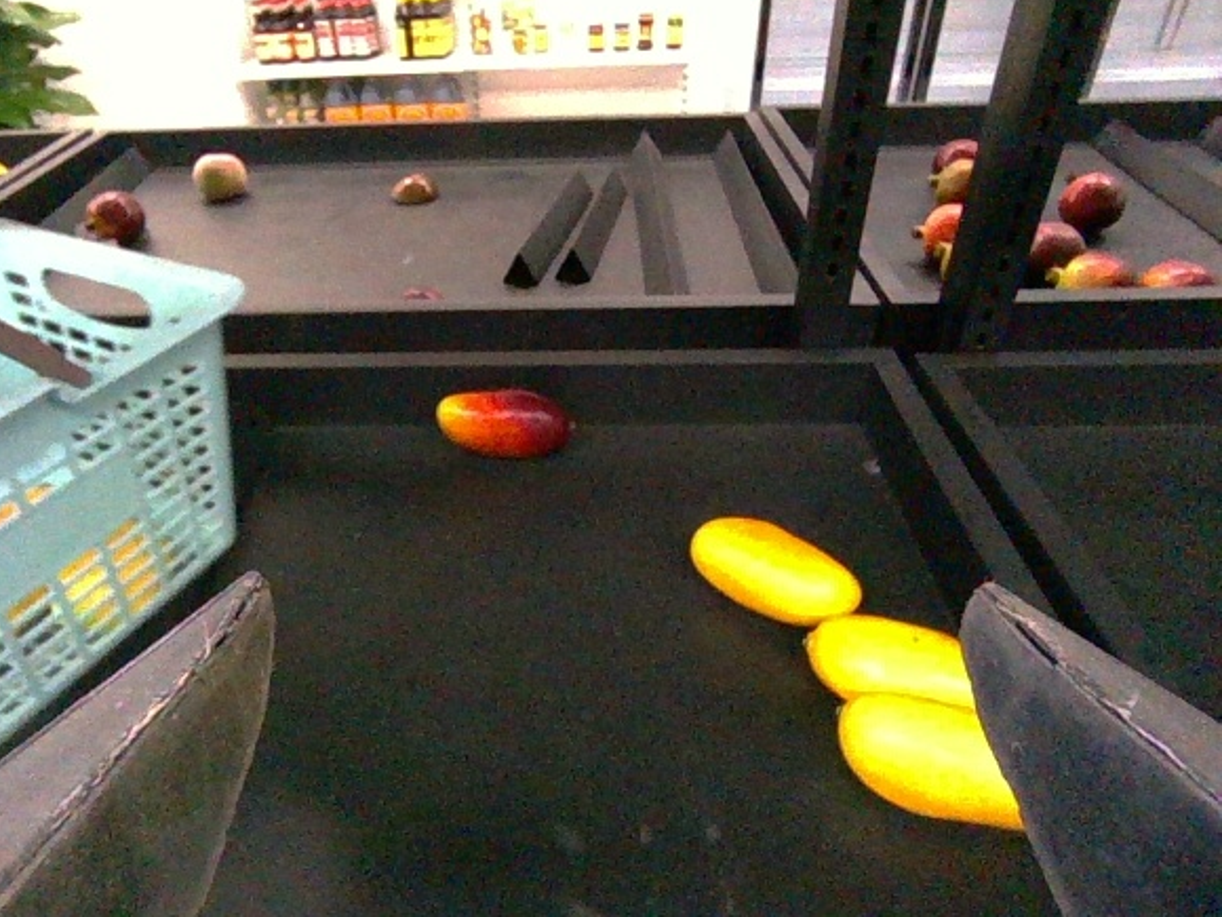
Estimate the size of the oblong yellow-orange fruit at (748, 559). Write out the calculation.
Real size: about 12.3 cm
Opposite edges: (694, 533), (849, 610)
Size in the image = sqrt((849 - 694)^2 + (610 - 533)^2) = 173 px
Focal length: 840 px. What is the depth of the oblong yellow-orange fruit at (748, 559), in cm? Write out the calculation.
Depth = focal length * real size / size in the image = 840 * 12.3 / 173 = 59.7 cm
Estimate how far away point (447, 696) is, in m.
0.58
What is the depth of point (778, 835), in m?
0.49
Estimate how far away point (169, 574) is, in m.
0.59
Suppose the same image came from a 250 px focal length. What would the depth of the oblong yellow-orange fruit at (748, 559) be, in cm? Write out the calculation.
Depth = focal length * real size / size in the image = 250 * 12.3 / 173 = 17.8 cm
